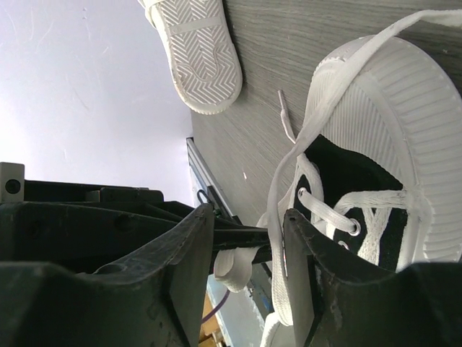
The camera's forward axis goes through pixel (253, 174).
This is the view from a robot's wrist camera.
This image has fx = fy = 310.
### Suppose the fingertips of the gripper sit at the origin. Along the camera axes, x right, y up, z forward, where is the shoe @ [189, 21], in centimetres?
[-6.8, 18.7, 19.6]

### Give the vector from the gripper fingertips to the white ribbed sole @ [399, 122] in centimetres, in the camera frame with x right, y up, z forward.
[6.1, 3.7, -2.6]

